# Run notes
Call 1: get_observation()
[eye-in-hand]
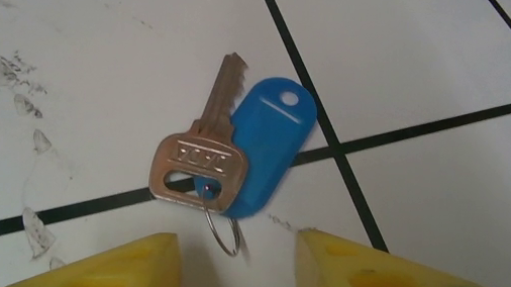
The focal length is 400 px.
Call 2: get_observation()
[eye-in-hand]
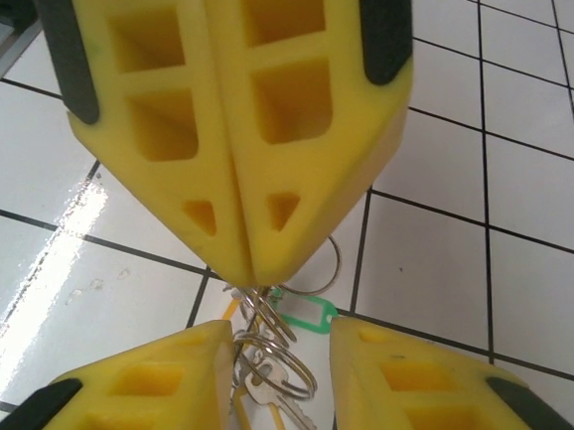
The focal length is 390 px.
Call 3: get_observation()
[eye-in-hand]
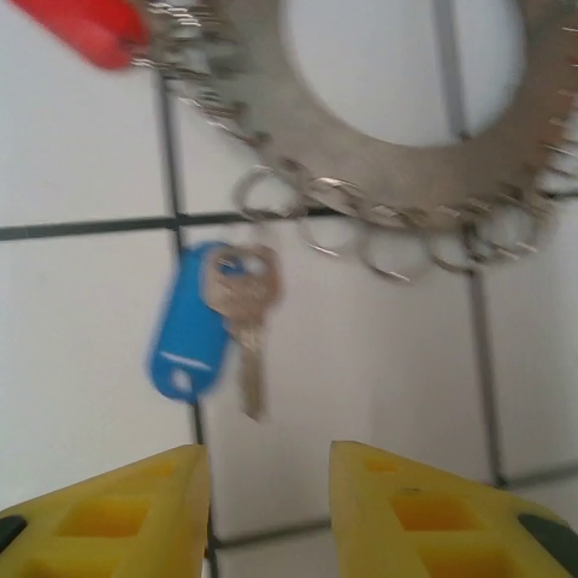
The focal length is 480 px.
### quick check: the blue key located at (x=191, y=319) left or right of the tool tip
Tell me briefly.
Left, I think.

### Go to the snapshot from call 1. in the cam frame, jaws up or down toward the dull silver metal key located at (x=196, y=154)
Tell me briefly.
Up, as the camera sees it.

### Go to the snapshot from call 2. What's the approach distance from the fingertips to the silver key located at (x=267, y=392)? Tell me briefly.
Roughly 86 mm.

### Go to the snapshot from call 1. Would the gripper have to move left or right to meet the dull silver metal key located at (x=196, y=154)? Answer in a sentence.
Pretty sure it's left.

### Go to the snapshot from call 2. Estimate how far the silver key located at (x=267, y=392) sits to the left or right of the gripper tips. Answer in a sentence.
I'd say 6 mm left.

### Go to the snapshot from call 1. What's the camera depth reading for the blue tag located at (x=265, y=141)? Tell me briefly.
115 mm, roughly.

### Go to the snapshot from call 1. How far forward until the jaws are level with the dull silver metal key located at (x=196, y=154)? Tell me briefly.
About 25 mm.

